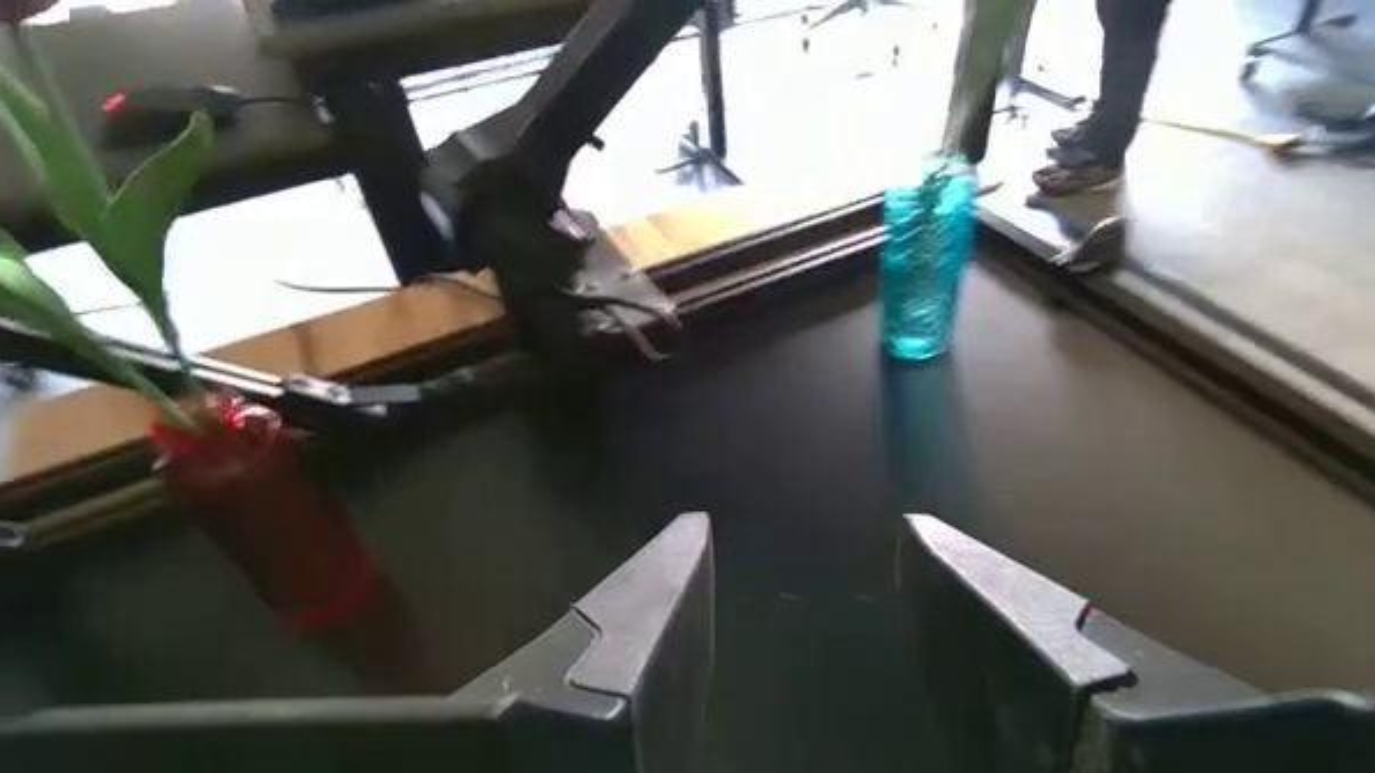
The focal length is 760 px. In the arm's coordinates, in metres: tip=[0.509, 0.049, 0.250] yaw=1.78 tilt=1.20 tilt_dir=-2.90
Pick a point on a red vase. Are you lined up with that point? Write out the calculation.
Red vase: pixel (271, 531)
Where the gripper would land if lowered vertically: below the image
Gap right in the image ≈ -0.248 m
Gap up in the image ≈ 0.152 m
Image right, in the arm's axes = (cos(yaw), sin(yaw)) = (cos(1.78), sin(1.78)) = (-0.208, 0.978)
Image up, in the arm's axes = (-sin(yaw), cos(yaw)) = (-0.978, -0.208)
Move = gap right × image right + gap up × image up = -0.248 × (-0.208, 0.978) + 0.152 × (-0.978, -0.208) = (-0.097, -0.274) m
Goal = tip + move = (0.509, 0.049) + (-0.097, -0.274) = (0.412, -0.225) m
Distance to move = √((-0.097)² + (-0.274)²) = 0.291 m
Lined up (within 0.02 m)? 0.291 ≥ 0.02, so no
